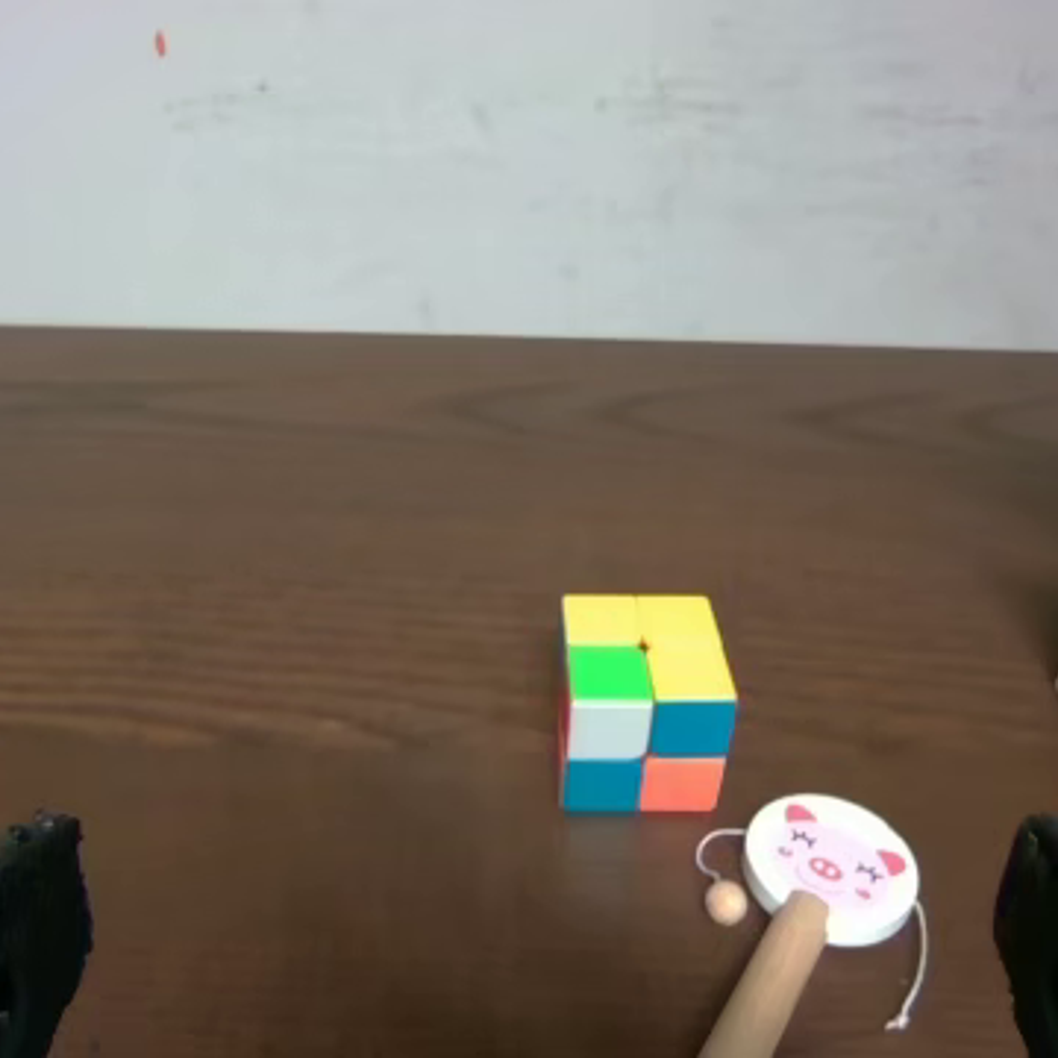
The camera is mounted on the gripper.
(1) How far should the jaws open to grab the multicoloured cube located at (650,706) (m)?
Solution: Roughly 0.050 metres
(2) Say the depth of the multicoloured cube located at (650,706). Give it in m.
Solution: Roughly 0.279 metres
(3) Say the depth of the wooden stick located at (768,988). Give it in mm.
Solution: Roughly 245 millimetres
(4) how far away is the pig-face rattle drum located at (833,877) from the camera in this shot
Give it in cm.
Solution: Roughly 27.5 centimetres
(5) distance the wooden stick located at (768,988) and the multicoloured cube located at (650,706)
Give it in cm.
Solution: Roughly 8.0 centimetres
